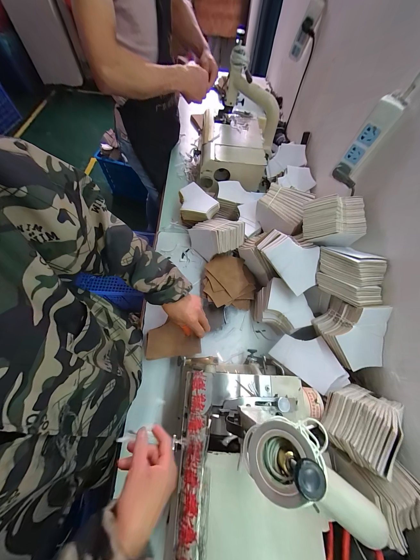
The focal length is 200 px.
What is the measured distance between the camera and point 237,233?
1.845ft

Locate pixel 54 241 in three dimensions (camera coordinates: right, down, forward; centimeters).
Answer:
(-20.4, -5.1, 26.1)

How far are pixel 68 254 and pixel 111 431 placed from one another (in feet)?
0.989

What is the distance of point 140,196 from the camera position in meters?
1.473

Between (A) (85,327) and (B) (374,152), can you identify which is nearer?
(A) (85,327)

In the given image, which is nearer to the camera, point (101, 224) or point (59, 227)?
point (59, 227)

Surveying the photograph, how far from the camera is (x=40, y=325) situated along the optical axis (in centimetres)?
22.1

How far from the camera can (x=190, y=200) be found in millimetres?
636

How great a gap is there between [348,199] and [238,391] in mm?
470

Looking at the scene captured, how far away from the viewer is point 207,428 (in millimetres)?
338

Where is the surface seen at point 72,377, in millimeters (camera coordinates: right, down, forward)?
(-178, 126, 255)

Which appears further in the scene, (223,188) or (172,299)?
(223,188)

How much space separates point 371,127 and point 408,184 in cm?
14.5

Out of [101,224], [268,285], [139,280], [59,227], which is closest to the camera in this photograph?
[59,227]

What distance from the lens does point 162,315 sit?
0.577 m

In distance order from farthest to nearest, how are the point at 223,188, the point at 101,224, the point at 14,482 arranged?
the point at 223,188, the point at 101,224, the point at 14,482

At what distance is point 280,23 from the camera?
48.93 inches

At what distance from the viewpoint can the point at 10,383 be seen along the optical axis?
18.4cm

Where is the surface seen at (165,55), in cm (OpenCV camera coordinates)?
(-13.7, -69.9, 61.6)

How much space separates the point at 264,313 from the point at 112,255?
376mm

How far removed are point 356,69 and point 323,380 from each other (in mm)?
1067

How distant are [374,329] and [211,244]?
17.03 inches

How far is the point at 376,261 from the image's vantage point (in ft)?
1.338
